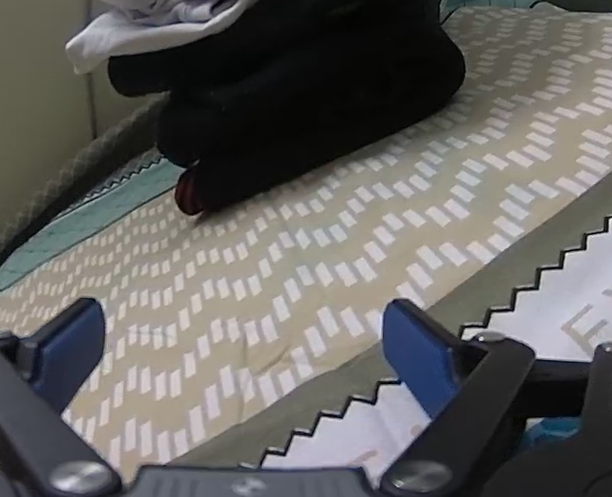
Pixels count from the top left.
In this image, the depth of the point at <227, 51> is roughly 11.8in.
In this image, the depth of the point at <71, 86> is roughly 20.3in.
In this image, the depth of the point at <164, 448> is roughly 7.4in.
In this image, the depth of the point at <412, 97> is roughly 11.5in.
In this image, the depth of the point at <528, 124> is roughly 9.4in.
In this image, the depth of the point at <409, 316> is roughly 4.9in.
